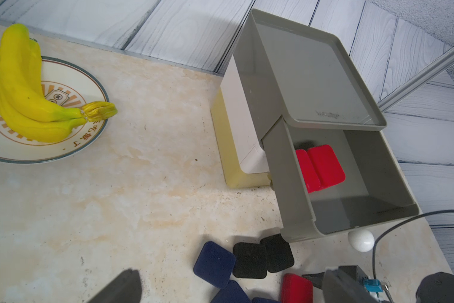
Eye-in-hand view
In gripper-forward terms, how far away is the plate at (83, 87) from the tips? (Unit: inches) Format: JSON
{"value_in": 12.7}

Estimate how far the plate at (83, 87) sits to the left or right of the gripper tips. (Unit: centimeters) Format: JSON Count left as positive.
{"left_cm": 26.1}

